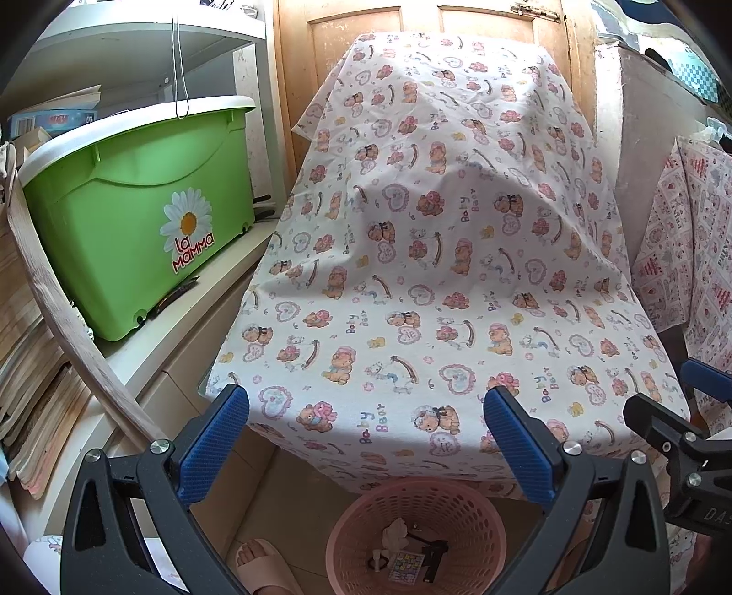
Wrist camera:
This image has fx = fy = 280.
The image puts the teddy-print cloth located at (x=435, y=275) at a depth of 343 mm.
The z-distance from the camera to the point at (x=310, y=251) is 389 mm.
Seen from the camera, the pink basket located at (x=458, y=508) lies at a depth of 345 mm.
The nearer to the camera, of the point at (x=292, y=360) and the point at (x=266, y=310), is the point at (x=292, y=360).
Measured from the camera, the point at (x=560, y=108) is 300 mm away.
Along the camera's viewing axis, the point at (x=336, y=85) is 381 mm out.
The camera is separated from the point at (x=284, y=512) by 468 mm.
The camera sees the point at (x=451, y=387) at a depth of 235 mm.
